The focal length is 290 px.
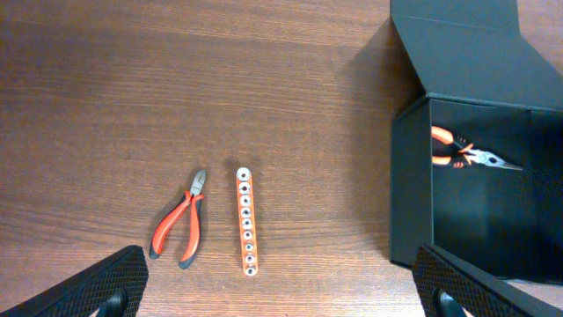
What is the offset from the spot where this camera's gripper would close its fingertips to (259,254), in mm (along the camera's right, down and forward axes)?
(-26, 76, 235)

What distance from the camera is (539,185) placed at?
1.191 ft

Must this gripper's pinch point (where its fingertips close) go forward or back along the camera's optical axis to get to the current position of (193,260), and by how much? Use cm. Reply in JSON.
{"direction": "forward", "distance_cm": 22.2}

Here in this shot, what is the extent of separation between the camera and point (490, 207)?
36.5cm

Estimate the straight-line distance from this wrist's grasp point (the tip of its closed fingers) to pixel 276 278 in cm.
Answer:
25.3

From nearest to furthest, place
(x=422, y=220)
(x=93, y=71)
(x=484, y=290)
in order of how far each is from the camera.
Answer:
(x=484, y=290) → (x=422, y=220) → (x=93, y=71)

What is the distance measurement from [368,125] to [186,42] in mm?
267

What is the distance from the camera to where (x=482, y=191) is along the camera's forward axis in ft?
1.209

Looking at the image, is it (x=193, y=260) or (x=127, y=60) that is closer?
(x=193, y=260)

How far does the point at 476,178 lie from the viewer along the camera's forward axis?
37.2 centimetres

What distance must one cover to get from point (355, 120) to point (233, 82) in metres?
0.168

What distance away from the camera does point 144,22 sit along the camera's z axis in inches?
15.08

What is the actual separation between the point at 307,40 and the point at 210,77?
0.143 meters

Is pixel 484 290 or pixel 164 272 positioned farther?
pixel 164 272

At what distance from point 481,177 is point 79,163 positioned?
505 millimetres

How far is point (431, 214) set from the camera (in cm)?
28.3

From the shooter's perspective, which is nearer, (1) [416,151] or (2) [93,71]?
(1) [416,151]

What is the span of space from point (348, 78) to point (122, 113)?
296 millimetres

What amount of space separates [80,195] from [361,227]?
0.333 metres

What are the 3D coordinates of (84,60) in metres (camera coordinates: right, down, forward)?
(-0.256, -0.127, 0.364)

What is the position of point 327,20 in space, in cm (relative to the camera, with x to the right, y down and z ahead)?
(6.5, -19.8, 40.8)

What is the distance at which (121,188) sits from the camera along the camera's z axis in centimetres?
33.4

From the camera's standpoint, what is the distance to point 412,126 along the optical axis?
1.069 ft

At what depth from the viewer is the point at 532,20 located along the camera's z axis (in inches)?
17.27

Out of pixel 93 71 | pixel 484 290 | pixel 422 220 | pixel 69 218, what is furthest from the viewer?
pixel 93 71

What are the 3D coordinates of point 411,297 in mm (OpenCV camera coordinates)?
(152, 163, 335)

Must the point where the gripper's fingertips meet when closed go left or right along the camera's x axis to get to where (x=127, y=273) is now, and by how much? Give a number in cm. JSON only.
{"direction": "left", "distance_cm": 4.5}
